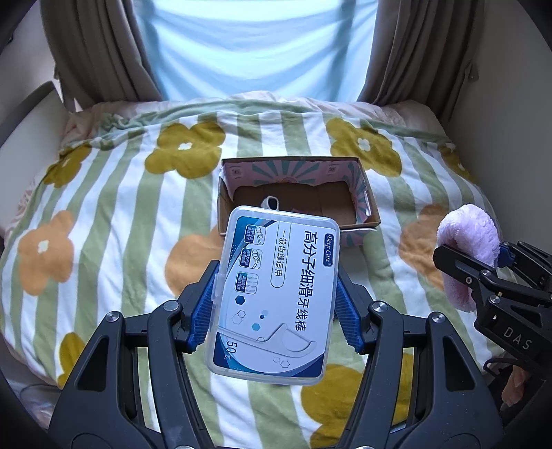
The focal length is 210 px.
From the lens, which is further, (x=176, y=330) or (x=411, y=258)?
(x=411, y=258)

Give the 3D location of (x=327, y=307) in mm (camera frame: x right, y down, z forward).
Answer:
(27, 41, 99)

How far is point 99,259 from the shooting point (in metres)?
0.440

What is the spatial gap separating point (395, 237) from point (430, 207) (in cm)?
17.6

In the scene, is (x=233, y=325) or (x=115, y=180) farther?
(x=115, y=180)

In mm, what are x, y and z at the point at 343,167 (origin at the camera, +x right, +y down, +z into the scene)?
(166, -141, 476)

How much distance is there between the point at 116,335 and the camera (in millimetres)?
58

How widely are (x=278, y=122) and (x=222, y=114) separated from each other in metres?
0.196

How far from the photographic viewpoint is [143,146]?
0.606m

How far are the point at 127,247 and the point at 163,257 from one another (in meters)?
0.122

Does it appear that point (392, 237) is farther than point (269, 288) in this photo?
Yes

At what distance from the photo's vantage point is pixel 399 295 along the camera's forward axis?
0.407 m

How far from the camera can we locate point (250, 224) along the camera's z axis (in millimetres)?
113

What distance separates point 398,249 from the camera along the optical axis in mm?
467

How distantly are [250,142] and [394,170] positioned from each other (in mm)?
452

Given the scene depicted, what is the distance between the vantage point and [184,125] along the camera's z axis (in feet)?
2.063

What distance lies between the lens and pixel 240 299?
0.099 m

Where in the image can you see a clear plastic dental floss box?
[274, 294]
